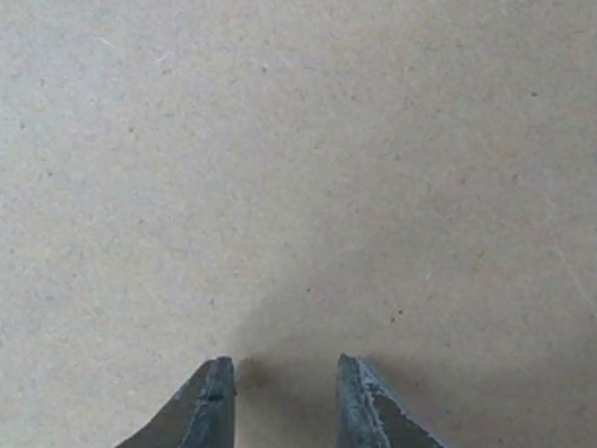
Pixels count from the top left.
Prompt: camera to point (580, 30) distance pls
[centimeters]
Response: about 14.3 centimeters

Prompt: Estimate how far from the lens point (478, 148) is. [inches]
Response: about 5.7 inches

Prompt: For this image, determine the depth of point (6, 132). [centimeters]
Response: about 15.8 centimeters

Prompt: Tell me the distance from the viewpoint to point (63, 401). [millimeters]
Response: about 158 millimeters

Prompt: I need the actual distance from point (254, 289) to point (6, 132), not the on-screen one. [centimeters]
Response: about 5.4 centimeters

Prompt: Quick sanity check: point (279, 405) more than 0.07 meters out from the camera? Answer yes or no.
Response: yes

